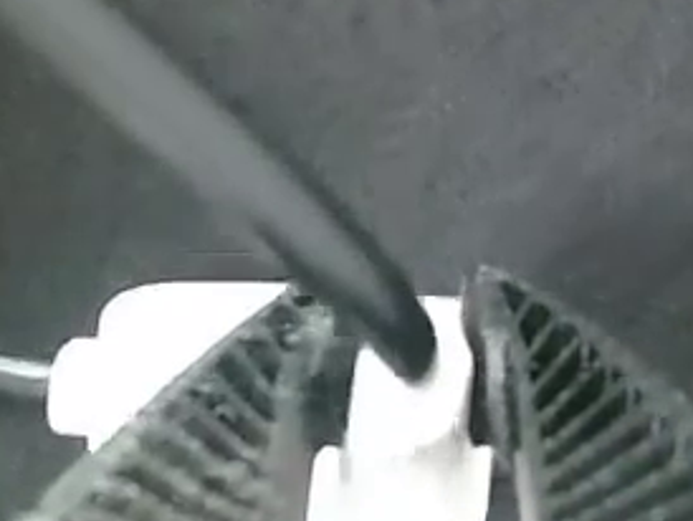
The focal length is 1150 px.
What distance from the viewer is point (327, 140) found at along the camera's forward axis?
150 millimetres

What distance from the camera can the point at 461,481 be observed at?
123 mm

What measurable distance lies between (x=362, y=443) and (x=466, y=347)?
0.049 ft

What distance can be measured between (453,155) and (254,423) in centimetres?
5.4

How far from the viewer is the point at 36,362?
0.167 m

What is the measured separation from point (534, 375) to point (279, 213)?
0.036 metres

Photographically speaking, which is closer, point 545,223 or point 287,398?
point 287,398

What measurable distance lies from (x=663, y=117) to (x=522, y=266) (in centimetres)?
2.7

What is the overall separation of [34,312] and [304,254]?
82 mm

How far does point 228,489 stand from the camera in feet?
0.319

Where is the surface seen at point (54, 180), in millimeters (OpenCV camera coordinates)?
(-39, -11, 159)

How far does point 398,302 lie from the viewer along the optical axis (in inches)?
4.09

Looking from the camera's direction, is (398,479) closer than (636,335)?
Yes

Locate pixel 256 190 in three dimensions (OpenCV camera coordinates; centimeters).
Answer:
(-0.7, -0.5, 8.9)

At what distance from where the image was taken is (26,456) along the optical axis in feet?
0.561

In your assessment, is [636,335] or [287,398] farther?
[636,335]

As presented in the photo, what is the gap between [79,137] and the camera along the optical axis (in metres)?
0.157

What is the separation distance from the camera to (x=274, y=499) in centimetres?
9.8

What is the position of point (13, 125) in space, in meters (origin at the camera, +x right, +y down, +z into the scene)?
(-0.044, -0.018, 0.158)

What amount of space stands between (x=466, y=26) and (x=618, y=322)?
4.3 centimetres

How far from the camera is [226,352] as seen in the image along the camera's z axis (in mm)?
115
